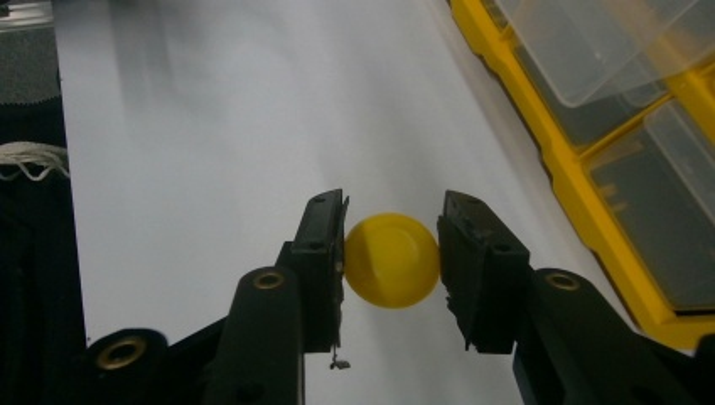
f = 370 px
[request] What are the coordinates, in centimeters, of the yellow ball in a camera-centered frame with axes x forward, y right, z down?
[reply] (8.7, 0.8, 1.0)
